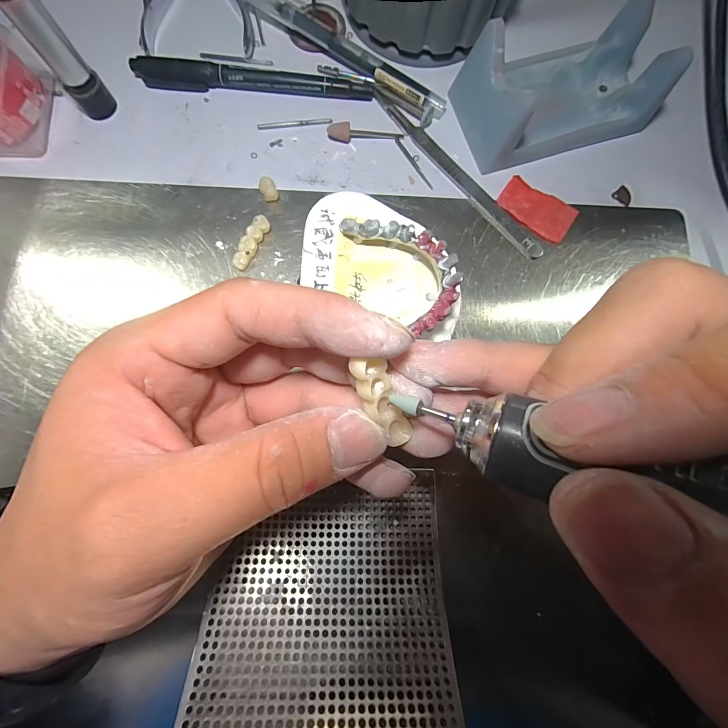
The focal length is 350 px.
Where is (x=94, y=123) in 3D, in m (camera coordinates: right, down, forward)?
(-0.159, -0.142, 0.196)

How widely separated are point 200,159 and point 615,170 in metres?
0.248

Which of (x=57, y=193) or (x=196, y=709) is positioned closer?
(x=196, y=709)

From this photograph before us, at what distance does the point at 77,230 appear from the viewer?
18.5 centimetres

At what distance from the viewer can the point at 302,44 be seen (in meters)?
0.209

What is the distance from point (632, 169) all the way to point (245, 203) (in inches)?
9.15

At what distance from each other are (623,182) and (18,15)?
31.8 centimetres

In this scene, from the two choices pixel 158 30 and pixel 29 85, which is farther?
pixel 158 30

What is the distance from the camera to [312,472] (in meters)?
0.090

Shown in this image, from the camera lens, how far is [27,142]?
0.187 metres

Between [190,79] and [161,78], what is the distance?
1.8 cm

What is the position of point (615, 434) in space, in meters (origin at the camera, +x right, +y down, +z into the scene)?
(0.040, 0.011, 0.057)

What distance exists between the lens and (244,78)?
0.644 ft

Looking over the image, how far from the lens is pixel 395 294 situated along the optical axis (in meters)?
0.146

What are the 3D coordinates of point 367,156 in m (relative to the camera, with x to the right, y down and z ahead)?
(0.001, -0.123, 0.202)

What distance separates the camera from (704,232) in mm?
209

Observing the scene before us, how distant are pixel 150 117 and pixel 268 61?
0.080 meters

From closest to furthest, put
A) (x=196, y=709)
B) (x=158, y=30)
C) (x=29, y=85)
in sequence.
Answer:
(x=196, y=709) < (x=29, y=85) < (x=158, y=30)

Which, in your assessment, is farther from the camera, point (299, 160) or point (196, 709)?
point (299, 160)

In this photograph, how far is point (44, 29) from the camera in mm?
153

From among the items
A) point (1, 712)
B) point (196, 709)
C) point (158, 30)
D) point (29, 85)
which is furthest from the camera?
point (158, 30)

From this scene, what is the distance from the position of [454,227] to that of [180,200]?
6.15 inches

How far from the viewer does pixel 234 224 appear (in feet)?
0.626
